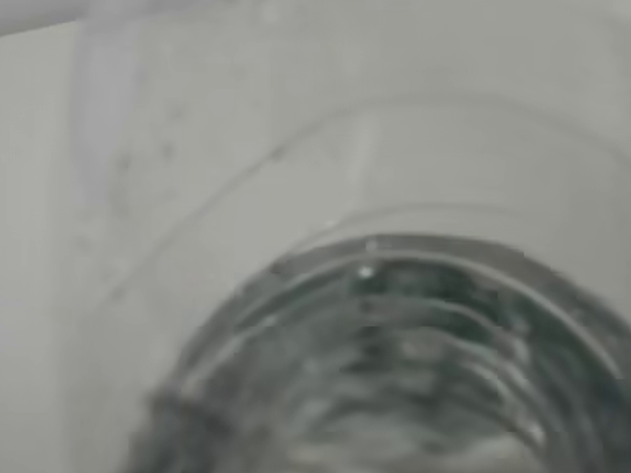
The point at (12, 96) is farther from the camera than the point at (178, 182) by 50mm.
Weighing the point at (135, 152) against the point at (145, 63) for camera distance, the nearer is the point at (135, 152).
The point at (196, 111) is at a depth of 302mm.
